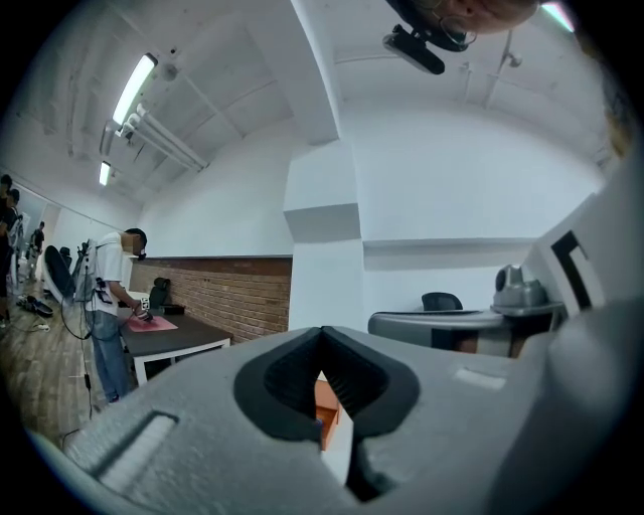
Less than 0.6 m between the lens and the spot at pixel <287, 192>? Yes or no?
no

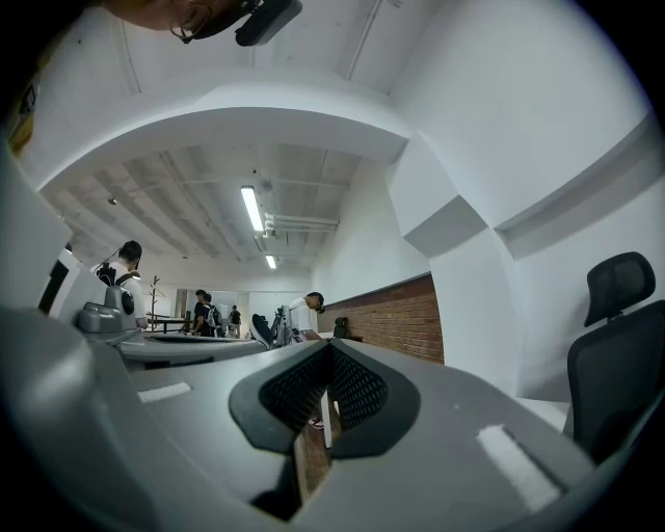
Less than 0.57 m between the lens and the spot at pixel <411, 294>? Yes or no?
no

